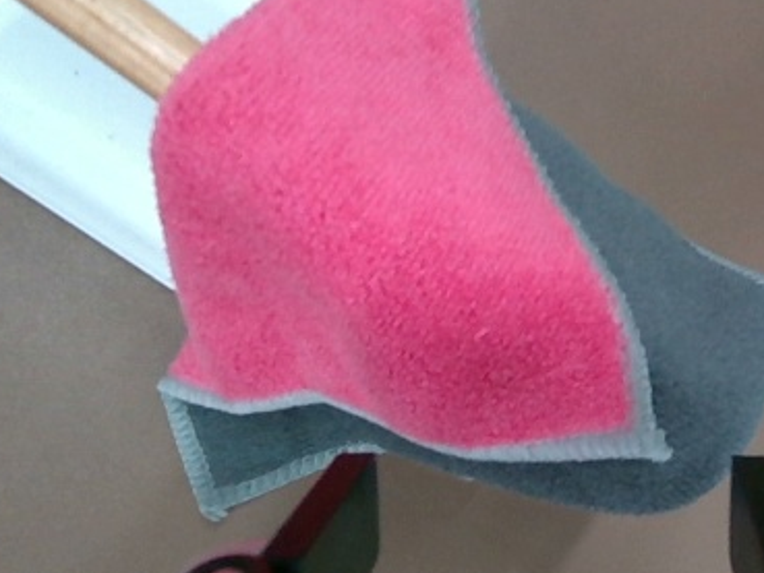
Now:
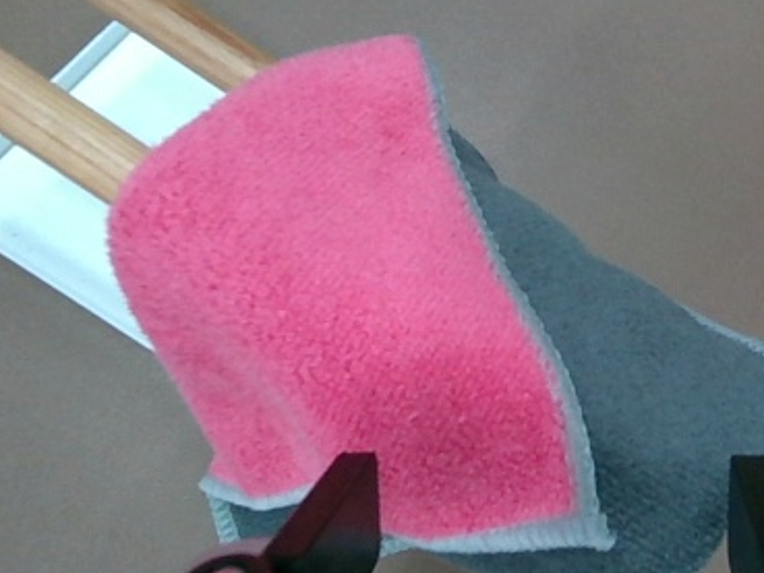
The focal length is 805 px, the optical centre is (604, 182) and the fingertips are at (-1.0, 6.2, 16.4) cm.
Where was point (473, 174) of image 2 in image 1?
[507, 93]
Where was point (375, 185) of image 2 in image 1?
[429, 97]
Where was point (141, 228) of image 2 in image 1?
[201, 125]
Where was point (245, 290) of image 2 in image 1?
[316, 199]
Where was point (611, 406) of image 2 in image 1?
[653, 330]
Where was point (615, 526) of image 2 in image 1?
[667, 440]
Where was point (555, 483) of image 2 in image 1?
[611, 400]
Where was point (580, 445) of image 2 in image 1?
[639, 366]
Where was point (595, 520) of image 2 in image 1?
[652, 435]
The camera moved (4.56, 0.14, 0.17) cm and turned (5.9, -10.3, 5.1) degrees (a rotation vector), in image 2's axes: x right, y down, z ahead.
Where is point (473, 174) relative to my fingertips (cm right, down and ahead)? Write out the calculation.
Match in image 1: (507, 93)
Lens distortion: small
With the camera's turn undone = (507, 93) rotated by (-5.9, 10.3, -5.1) degrees = (649, 179)
Parallax in x = 649 − 473 = 176 px
Pixels from centre = 649 − 604 = 45 px
Depth = (focal length × move right − pixels from centre × move ahead) / parallax = (805 × 4.56 − 45 × 0.17) / 176 = (3670.8 − 7.65) / 176 = 3663.15 / 176 = 20.8 cm
Right of the camera = (x − centre x) × depth / focal length = (473 − 604) × 20.8 / 805 = -3.4 cm
Down from the camera = (y − centre y) × depth / focal length = (174 − 182) × 20.8 / 805 = -0.2 cm
From the fingertips = (right, down, depth) − fingertips = (-3.4, -0.2, 20.8) − (-1.0, 6.2, 16.4) = (-2.4, -6.4, 4.4) cm
Would the fingertips close on that exact spot? no
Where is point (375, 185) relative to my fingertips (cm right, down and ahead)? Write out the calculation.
Match in image 1: (429, 97)
Lens distortion: small
With the camera's turn undone = (429, 97) rotated by (-5.9, 10.3, -5.1) degrees = (574, 190)
Parallax in x = 574 − 375 = 199 px
Pixels from centre = 574 − 604 = -30 px
Depth = (focal length × move right − pixels from centre × move ahead) / parallax = (805 × 4.56 − (-30) × 0.17) / 199 = (3670.8 − (-5.1)) / 199 = 3675.9 / 199 = 18.5 cm
Right of the camera = (x − centre x) × depth / focal length = (375 − 604) × 18.5 / 805 = -5.3 cm
Down from the camera = (y − centre y) × depth / focal length = (185 − 182) × 18.5 / 805 = 0.1 cm
From the fingertips = (right, down, depth) − fingertips = (-5.3, 0.1, 18.5) − (-1.0, 6.2, 16.4) = (-4.3, -6.1, 2.1) cm
Would the fingertips close on that exact spot? no
